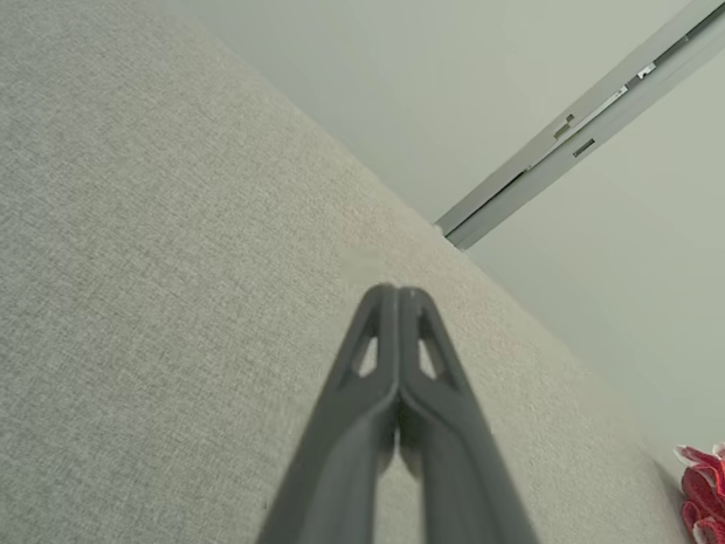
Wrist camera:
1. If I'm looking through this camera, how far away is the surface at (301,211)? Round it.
0.36 m
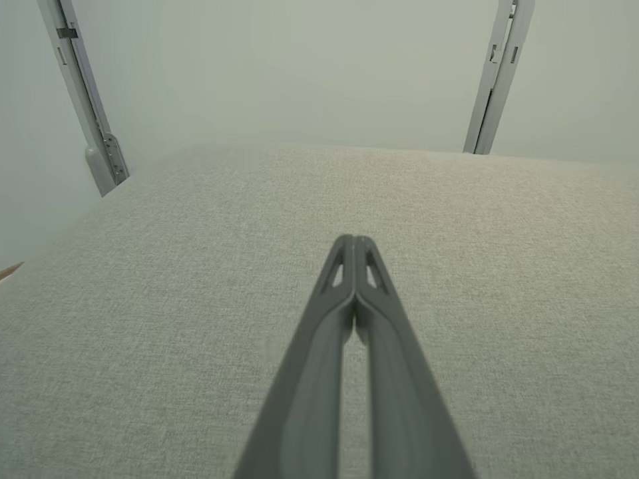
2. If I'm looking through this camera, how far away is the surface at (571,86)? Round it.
0.73 m
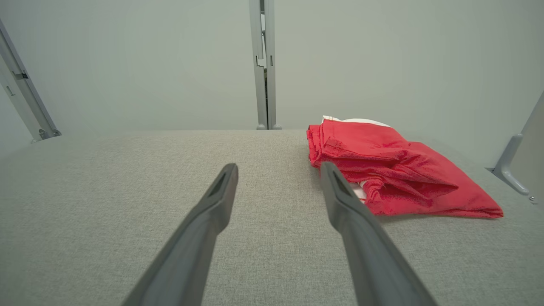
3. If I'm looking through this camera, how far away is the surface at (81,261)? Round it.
0.22 m
